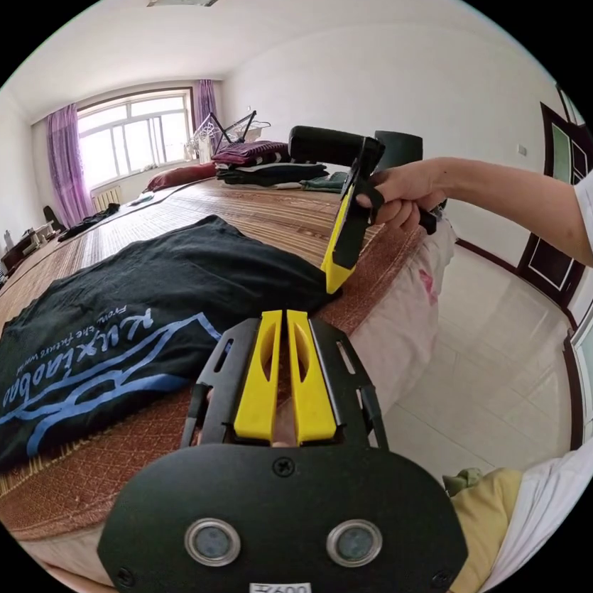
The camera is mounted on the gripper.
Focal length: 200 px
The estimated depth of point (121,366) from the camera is 16.4 cm.
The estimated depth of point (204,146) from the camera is 314.8 cm.
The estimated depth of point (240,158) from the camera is 82.2 cm.
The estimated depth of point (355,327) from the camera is 26.2 cm.
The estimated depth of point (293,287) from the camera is 27.3 cm.
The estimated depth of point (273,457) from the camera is 4.5 cm.
